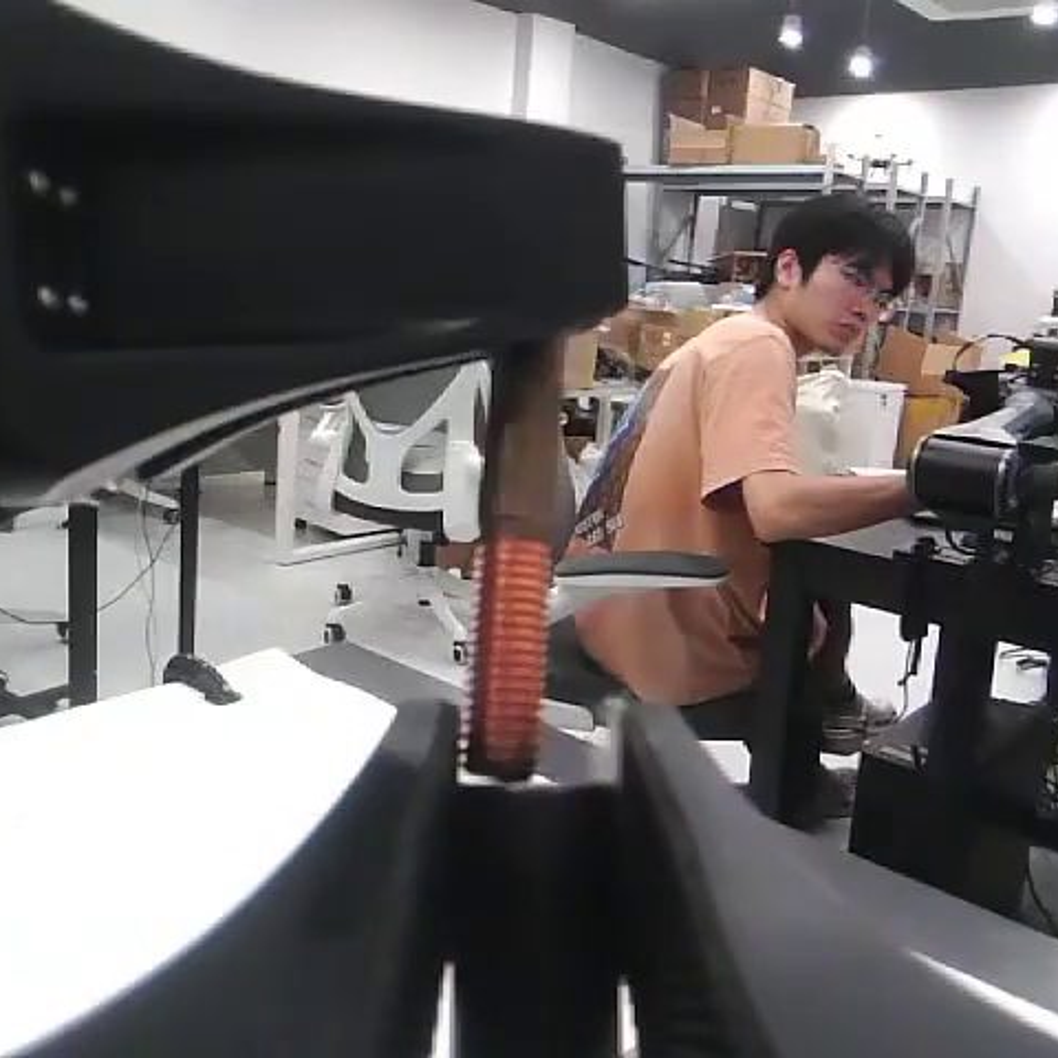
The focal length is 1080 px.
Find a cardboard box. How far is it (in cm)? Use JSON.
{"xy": [757, 144], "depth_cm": 524.9}
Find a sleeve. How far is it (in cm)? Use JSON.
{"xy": [748, 384], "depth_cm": 147.8}
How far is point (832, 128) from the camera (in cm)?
559.9
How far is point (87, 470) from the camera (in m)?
0.115
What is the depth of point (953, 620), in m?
1.290
